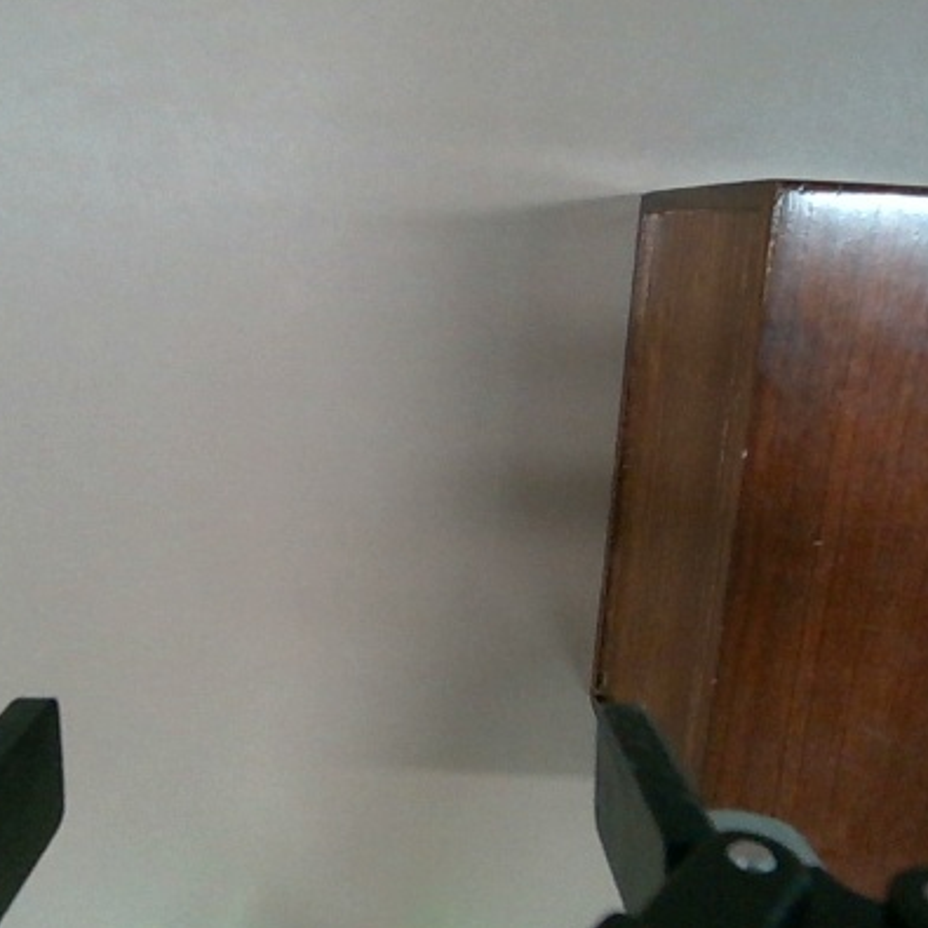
For the fingers to line up with the block @ (865, 595), the hand should shift 22.0 centimetres to the right.
The block @ (865, 595) lies ahead of the gripper tips, along the gripper axis, by 22.9 centimetres.
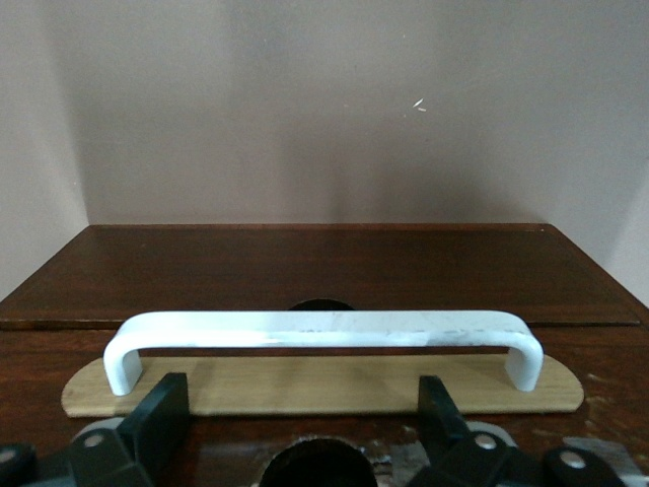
For the fingers to line up with the handle @ (160, 329), the hand should shift 5.1 centimetres to the left.
